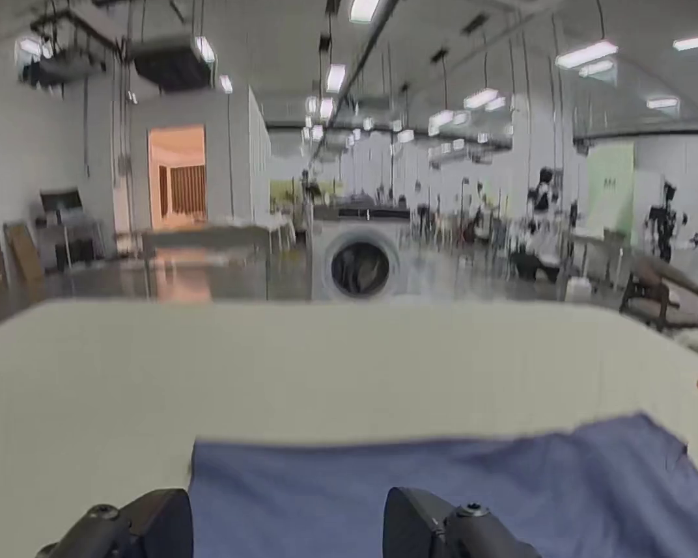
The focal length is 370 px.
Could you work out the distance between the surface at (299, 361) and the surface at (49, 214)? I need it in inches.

about 233.7 in

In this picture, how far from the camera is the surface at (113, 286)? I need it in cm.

about 377.5 cm

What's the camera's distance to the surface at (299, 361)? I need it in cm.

about 64.4 cm

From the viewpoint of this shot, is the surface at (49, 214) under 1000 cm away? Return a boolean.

true

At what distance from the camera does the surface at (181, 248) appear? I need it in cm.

about 196.7 cm

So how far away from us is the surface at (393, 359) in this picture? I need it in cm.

about 68.5 cm

